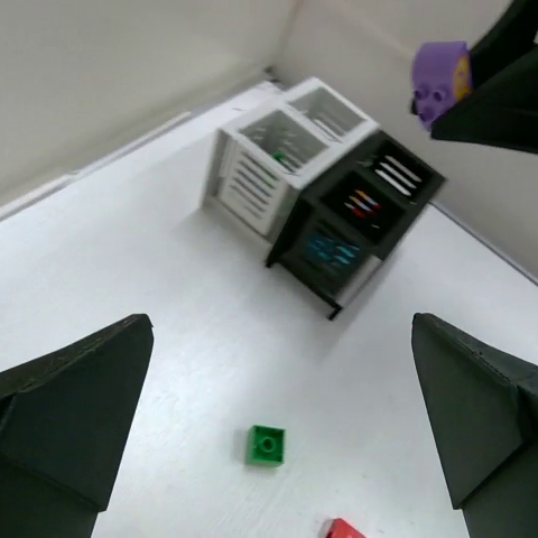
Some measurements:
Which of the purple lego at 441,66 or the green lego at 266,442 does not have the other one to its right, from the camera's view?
the purple lego
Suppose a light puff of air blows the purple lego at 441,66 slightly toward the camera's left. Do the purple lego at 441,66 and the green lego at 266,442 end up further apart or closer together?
closer together
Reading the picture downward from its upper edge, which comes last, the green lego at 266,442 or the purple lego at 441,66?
the green lego
